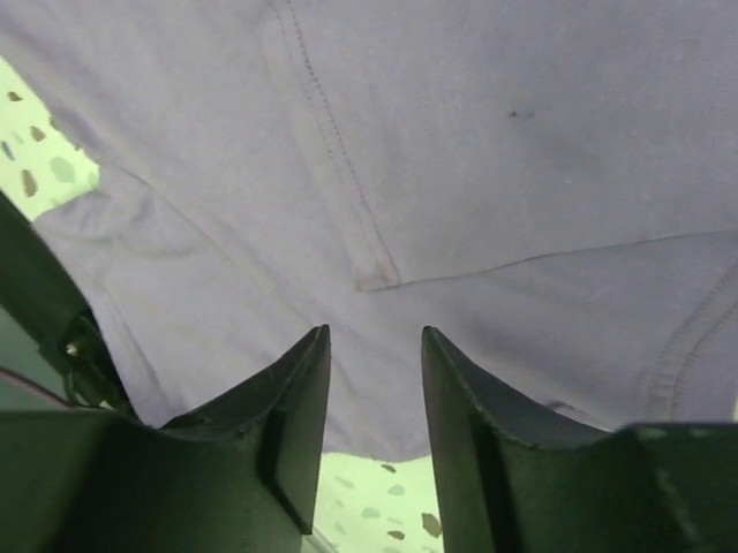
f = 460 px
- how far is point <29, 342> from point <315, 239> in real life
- 31.8 centimetres
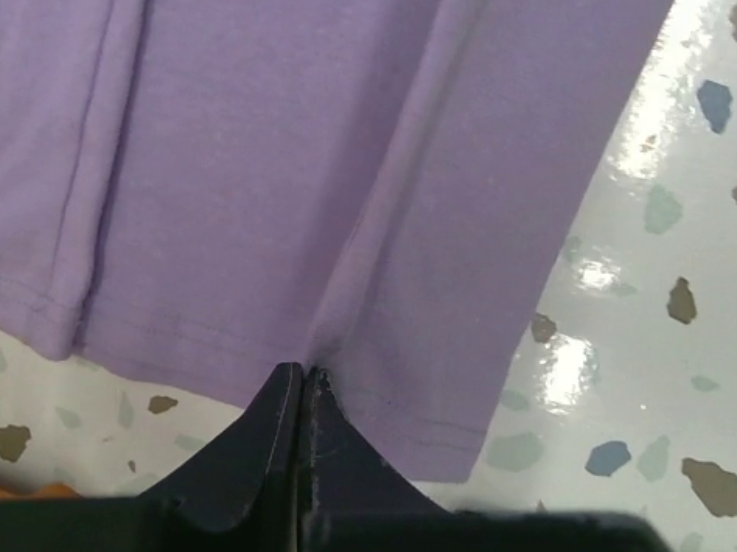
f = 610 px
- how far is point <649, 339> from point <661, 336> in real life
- 0.4 centimetres
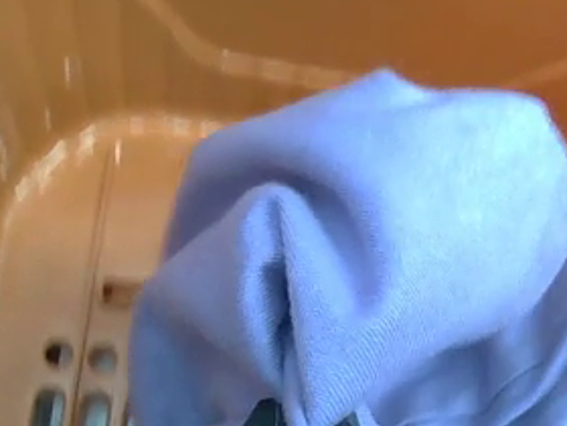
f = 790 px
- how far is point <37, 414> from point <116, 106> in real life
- 12.0 centimetres
